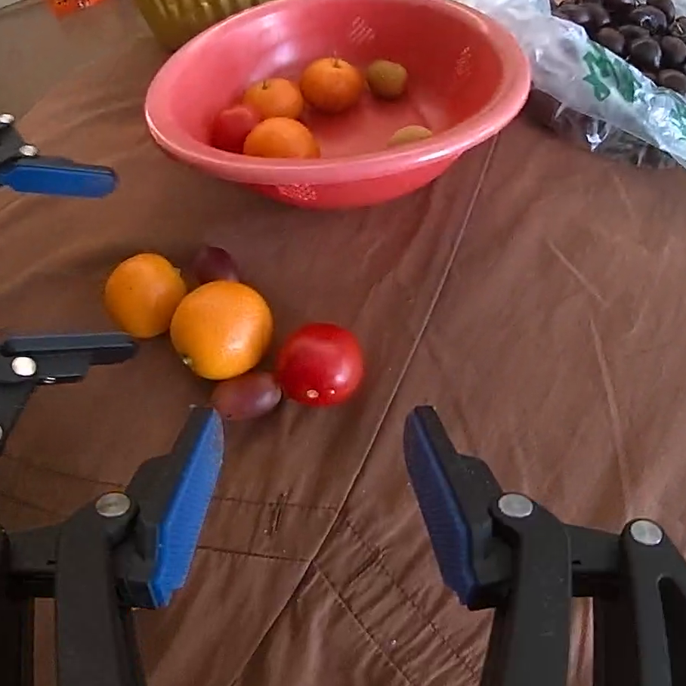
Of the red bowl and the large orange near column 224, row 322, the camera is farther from the red bowl.
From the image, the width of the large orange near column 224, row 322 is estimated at 37 millimeters.
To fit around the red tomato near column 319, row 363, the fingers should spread 30 millimeters.
